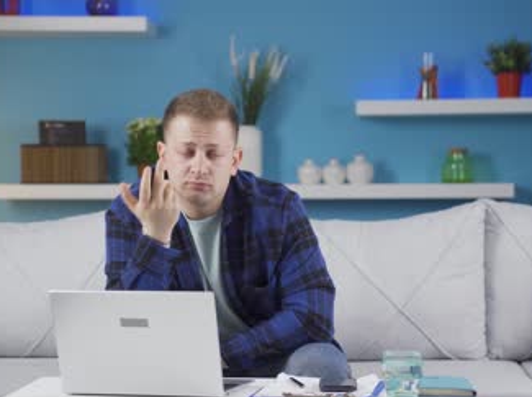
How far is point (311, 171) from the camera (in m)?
5.027
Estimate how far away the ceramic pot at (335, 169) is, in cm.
500.8
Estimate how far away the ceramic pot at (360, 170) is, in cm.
500.0
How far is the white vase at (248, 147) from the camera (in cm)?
498.8
